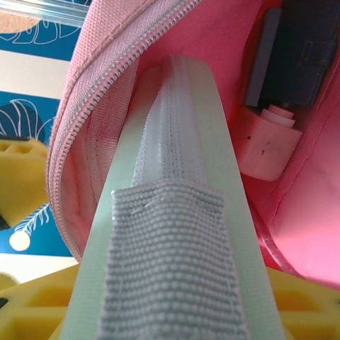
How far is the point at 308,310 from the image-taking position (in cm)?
6.6

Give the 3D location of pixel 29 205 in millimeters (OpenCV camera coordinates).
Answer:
(-89, 23, 175)

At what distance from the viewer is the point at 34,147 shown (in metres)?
0.167

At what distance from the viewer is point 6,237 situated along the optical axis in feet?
2.254

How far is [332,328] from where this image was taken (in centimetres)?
5.7

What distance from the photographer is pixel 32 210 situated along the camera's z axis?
0.177m

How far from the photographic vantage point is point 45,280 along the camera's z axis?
0.072 m

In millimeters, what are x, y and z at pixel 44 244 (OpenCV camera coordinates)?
(-318, 188, 702)

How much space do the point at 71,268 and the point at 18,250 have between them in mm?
726

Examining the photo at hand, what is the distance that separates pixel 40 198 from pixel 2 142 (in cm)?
4.0

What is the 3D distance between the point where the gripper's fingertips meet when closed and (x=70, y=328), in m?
0.046

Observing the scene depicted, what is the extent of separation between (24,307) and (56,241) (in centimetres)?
71.3

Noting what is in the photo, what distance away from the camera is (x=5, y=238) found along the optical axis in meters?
0.686

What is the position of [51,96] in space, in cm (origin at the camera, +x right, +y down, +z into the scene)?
(-31.6, -19.5, 73.5)

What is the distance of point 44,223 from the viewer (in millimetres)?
702

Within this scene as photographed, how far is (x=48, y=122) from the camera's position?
2.394 ft

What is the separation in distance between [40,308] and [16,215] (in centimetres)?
13.8

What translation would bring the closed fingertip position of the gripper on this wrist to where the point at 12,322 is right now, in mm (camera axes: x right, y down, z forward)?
(-33, -2, -37)

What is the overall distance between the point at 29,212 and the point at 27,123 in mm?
627
